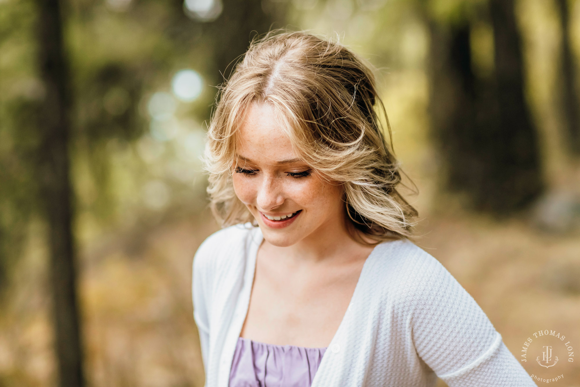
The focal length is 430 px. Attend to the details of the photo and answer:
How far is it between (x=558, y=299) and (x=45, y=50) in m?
4.79

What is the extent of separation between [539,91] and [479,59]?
125 inches

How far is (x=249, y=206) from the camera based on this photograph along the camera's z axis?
4.00 feet

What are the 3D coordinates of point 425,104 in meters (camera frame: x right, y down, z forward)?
(2.05, -1.34, 6.52)

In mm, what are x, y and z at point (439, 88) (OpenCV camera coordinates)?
(2043, -1430, 5898)

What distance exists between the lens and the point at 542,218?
5.20 m

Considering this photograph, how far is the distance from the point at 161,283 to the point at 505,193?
437 cm

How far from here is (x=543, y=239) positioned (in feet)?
16.4

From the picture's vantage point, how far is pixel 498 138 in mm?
5492

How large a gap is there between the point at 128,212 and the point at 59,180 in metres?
2.90

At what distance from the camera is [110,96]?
11.2 ft

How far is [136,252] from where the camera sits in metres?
5.86

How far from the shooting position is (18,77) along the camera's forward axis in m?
3.15

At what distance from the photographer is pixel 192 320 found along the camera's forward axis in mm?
3799

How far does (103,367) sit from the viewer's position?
3.62m

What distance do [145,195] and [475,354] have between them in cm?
439

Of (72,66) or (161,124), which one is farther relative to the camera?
(161,124)

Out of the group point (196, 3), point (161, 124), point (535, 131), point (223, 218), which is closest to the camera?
point (223, 218)

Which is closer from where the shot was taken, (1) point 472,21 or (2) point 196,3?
(2) point 196,3

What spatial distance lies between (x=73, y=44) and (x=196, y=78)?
929mm

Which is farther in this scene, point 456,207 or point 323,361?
point 456,207

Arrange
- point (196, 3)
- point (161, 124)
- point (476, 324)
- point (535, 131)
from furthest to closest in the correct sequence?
1. point (535, 131)
2. point (161, 124)
3. point (196, 3)
4. point (476, 324)

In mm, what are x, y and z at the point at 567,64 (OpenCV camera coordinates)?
(5103, -2364, 7926)
